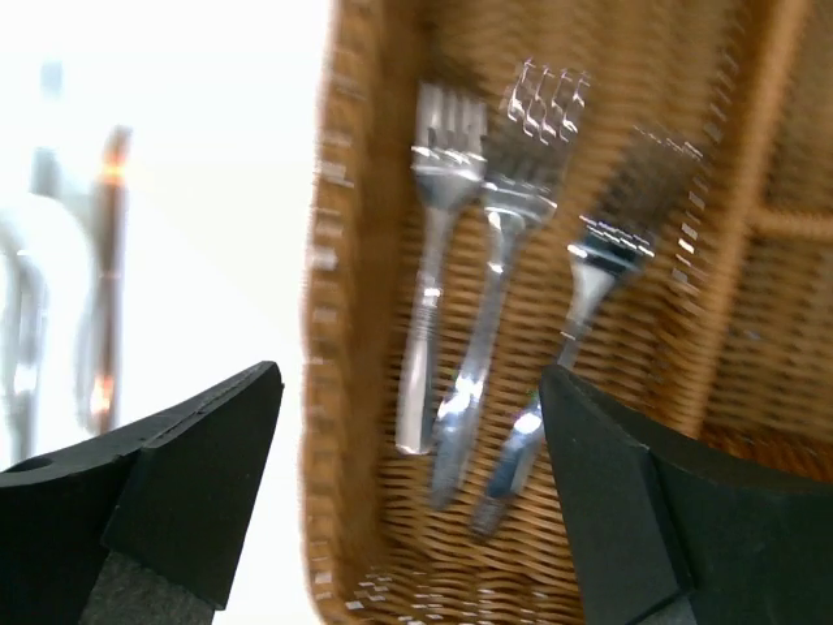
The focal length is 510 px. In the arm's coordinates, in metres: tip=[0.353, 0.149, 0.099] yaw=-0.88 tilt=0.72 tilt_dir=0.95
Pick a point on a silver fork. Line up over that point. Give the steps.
Silver fork: pixel (534, 143)
Where the gripper would land: (452, 323)
Offset right in the image ≈ 0.032 m
Offset up in the image ≈ 0.073 m
Image right, in the arm's axes = (cos(yaw), sin(yaw)) = (cos(-0.88), sin(-0.88)) = (0.637, -0.771)
Image up, in the arm's axes = (-sin(yaw), cos(yaw)) = (0.771, 0.637)
Move = offset right * image right + offset up * image up = 0.032 * (0.637, -0.771) + 0.073 * (0.771, 0.637) = (0.077, 0.022) m
Goal = tip + move = (0.353, 0.149) + (0.077, 0.022) = (0.430, 0.171) m
Length of the move = sqrt(0.077^2 + 0.022^2) = 0.080 m
Lined up already (within 0.02 m)? 0.080 >= 0.02, so no
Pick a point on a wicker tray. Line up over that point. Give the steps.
Wicker tray: pixel (690, 350)
Where the gripper would land: (452, 323)
Offset right in the image ≈ 0.083 m
Offset up in the image ≈ 0.006 m (measured in the arm's xy plane; from this camera angle, the point appears below the landing spot)
Image right, in the arm's axes = (cos(yaw), sin(yaw)) = (cos(-0.88), sin(-0.88)) = (0.637, -0.771)
Image up, in the arm's axes = (-sin(yaw), cos(yaw)) = (0.771, 0.637)
Move = offset right * image right + offset up * image up = 0.083 * (0.637, -0.771) + 0.006 * (0.771, 0.637) = (0.057, -0.060) m
Goal = tip + move = (0.353, 0.149) + (0.057, -0.060) = (0.410, 0.089) m
Length of the move = sqrt(0.057^2 + (-0.060)^2) = 0.083 m
Lined up already (within 0.02 m)? 0.083 >= 0.02, so no
